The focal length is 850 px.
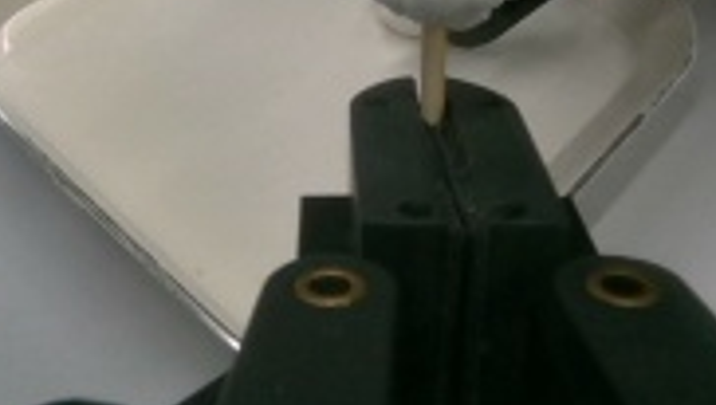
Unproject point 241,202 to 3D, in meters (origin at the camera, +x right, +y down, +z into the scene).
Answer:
(-0.026, 0.000, 0.192)

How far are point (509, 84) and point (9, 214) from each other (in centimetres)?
12.4

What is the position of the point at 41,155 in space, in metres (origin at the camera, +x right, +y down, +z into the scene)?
(-0.066, -0.010, 0.177)

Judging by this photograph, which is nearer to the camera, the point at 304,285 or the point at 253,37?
the point at 304,285

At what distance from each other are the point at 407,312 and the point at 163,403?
3.88 inches

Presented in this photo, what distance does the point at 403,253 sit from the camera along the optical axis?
0.082 m

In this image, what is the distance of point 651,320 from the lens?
0.069m

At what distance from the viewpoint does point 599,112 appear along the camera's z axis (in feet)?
0.708

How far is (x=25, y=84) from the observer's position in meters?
0.205

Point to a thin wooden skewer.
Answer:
(438, 49)

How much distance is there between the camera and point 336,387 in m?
0.063

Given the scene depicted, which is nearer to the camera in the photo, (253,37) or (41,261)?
(41,261)

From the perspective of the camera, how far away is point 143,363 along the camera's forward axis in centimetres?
17.1

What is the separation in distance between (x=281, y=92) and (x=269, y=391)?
154mm

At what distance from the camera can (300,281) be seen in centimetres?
7.6

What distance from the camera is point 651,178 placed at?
207mm

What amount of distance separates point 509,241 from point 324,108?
13.3 cm

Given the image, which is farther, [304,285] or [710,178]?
[710,178]
